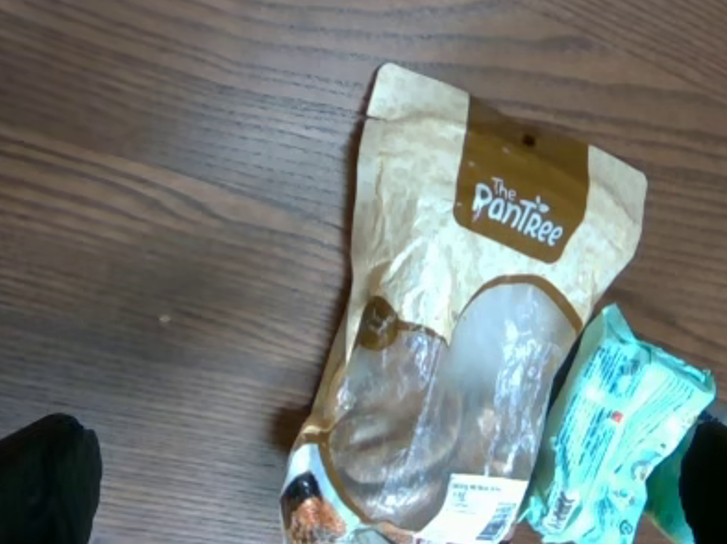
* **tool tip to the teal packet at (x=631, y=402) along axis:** 159 mm
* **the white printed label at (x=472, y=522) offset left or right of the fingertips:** right: 42 mm
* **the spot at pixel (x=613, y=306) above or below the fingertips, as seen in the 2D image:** above
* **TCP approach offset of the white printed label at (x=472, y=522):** 117 mm
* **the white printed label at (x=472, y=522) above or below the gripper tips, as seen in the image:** below
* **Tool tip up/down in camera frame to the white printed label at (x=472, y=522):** down
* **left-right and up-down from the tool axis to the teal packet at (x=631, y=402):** right: 124 mm / down: 131 mm
